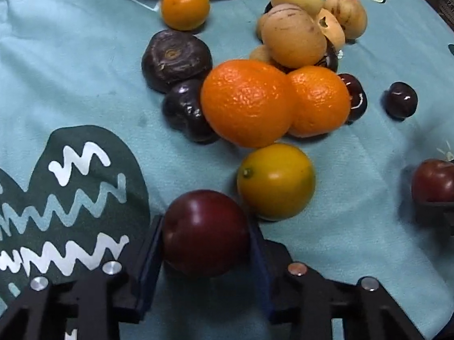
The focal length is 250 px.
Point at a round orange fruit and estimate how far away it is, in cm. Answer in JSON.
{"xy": [247, 99], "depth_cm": 9.8}
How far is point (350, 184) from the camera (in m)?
0.135
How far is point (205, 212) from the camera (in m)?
0.101
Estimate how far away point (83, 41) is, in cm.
17.2
